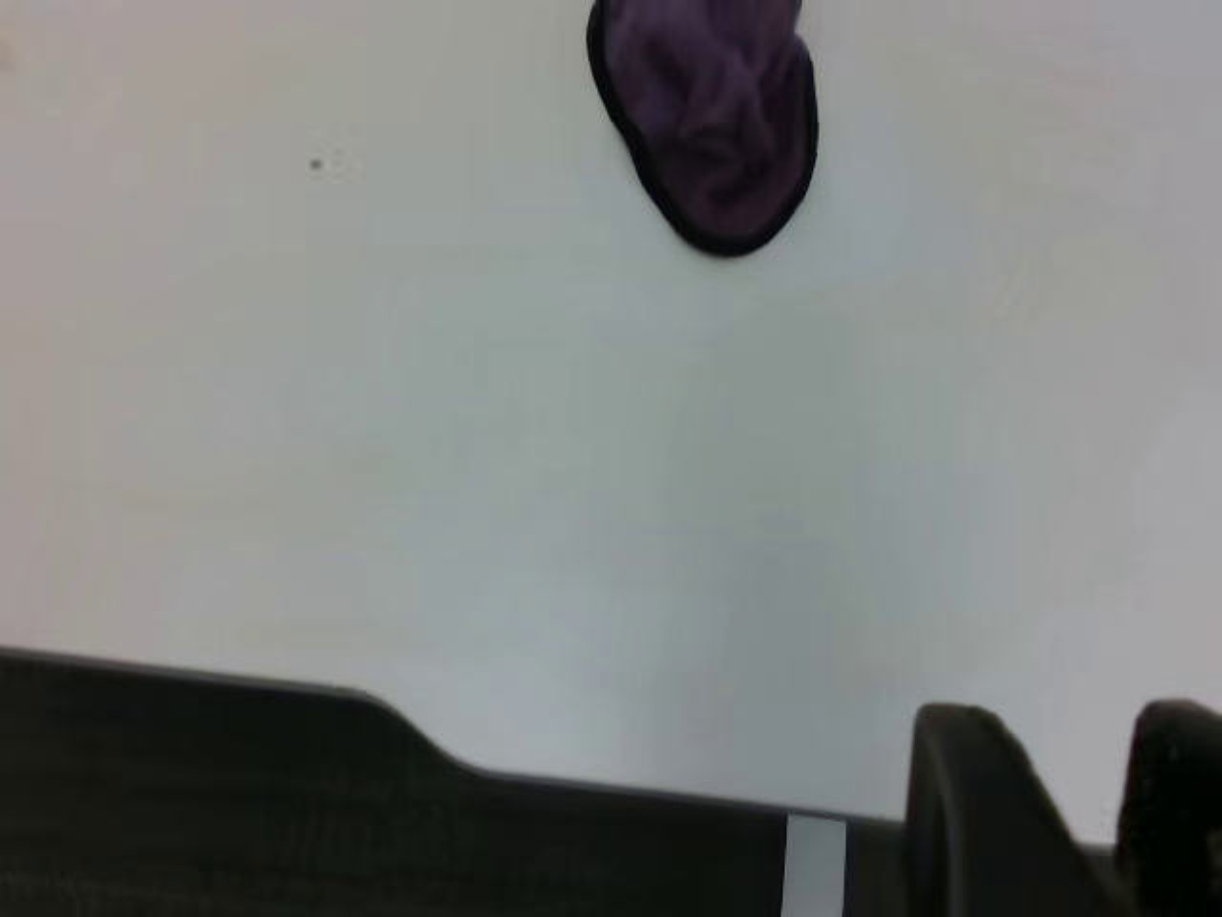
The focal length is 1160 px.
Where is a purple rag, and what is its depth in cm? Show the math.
Position in the image: (707, 81)
Endpoints: (617, 127), (816, 127)
Size in the image = 816 - 617 = 199 px
True size ≈ 9.7 cm
Depth = focal length * true size / size in the image = 1160 * 9.7 / 199 = 56.5 cm
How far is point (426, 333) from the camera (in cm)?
53.0
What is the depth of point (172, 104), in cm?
57.1
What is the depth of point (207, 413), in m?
0.515
